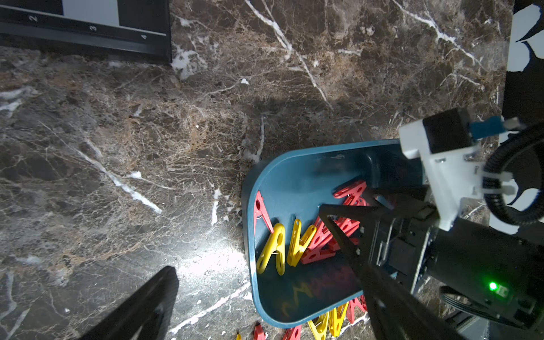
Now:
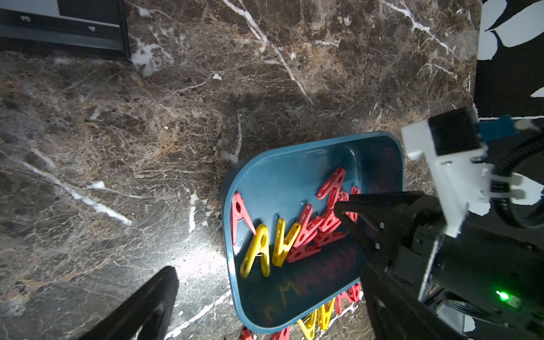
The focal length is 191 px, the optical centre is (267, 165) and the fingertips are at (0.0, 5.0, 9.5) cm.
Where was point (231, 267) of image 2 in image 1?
[252, 260]
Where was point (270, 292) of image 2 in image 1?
[285, 290]
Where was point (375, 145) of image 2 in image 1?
[393, 153]
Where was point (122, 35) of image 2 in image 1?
[167, 42]
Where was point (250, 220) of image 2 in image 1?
[268, 218]
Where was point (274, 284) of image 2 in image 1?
[288, 283]
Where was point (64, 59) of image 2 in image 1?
[116, 62]
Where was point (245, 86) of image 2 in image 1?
[269, 91]
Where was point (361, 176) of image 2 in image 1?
[379, 184]
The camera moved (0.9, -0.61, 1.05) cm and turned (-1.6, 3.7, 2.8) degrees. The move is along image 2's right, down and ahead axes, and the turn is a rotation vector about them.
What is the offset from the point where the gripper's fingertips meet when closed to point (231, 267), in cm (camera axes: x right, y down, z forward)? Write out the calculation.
Same point in image 1: (252, 260)
Lens distortion: small
Without the rotation = (252, 260) rotated by (1.6, -3.7, -2.8) degrees = (244, 255)
Disparity in x = 244 − 231 = 13 px
Pixels from centre = 244 − 267 = -23 px
Depth = (focal length × move right − pixels from centre × move ahead) / disparity = (191 × 0.9 − (-23) × 1.05) / 13 = (171.9 − (-24.15)) / 13 = 196.05 / 13 = 15.1 cm
Right of the camera ≈ -2.9 cm
Down from the camera ≈ 7.6 cm
Offset = (right, down, depth) − fingertips = (-2.9, 7.6, 15.1) − (0.0, 5.0, 9.5) = (-2.9, 2.6, 5.6) cm
Between the fingers? no
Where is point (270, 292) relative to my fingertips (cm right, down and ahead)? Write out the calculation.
Same point in image 1: (285, 290)
Lens distortion: small
Without the rotation = (285, 290) rotated by (1.6, -3.7, -2.8) degrees = (278, 281)
Disparity in y = 281 − 292 = -11 px
Pixels from centre = 281 − 165 = 116 px
Depth = (focal length × move down − pixels from centre × move ahead) / disparity = (191 × (-0.61) − 116 × 1.05) / (-11) = (-116.51 − 121.8) / (-11) = -238.31 / (-11) = 21.7 cm
Right of the camera ≈ 0.4 cm
Down from the camera ≈ 13.5 cm
Offset = (right, down, depth) − fingertips = (0.4, 13.5, 21.7) − (0.0, 5.0, 9.5) = (0.4, 8.5, 12.2) cm
Between the fingers? no
